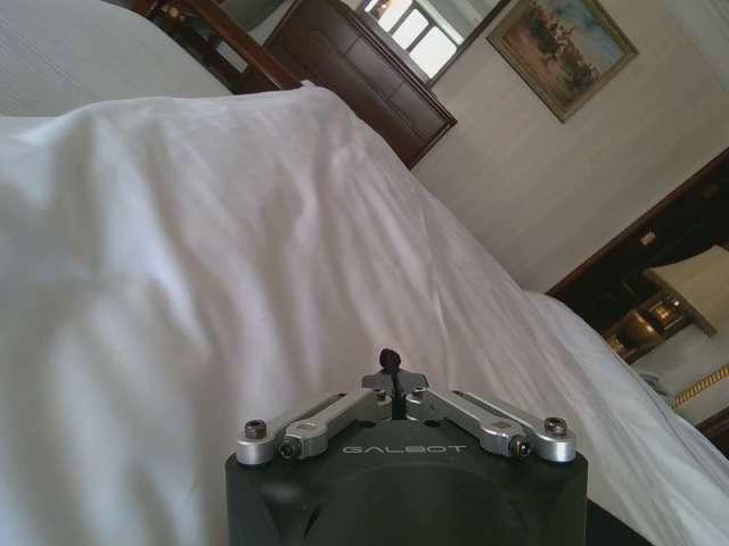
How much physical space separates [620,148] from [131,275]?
12.012ft

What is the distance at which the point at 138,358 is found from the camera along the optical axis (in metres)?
0.20

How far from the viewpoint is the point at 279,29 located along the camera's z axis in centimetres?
259.0

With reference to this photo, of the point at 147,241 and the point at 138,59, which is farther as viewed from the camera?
the point at 138,59

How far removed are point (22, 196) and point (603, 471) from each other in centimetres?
74.2

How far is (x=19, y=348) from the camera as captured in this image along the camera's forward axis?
167 mm

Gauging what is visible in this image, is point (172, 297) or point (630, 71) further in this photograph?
point (630, 71)

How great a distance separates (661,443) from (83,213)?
1.13 meters

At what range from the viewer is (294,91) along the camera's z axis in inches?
44.41

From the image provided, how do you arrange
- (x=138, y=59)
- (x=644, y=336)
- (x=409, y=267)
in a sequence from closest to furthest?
(x=409, y=267) → (x=138, y=59) → (x=644, y=336)

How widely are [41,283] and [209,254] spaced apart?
10.7 centimetres

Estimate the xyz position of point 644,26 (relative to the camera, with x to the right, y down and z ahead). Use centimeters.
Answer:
(180.0, -164.4, 289.1)

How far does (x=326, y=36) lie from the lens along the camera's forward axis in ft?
8.51

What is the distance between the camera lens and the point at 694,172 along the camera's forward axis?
3231 mm

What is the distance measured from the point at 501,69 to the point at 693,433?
2474 millimetres

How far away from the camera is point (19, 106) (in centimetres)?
54.1

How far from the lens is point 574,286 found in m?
3.52

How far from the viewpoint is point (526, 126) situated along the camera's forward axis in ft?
10.42

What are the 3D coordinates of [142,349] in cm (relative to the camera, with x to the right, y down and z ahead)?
(-10.3, 3.2, 20.5)

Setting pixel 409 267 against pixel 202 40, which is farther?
pixel 202 40

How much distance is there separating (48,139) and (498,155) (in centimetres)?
331.4

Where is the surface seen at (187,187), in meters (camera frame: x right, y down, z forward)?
(-0.134, -0.069, 0.334)

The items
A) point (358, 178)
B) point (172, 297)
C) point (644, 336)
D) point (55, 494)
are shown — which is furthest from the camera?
point (644, 336)
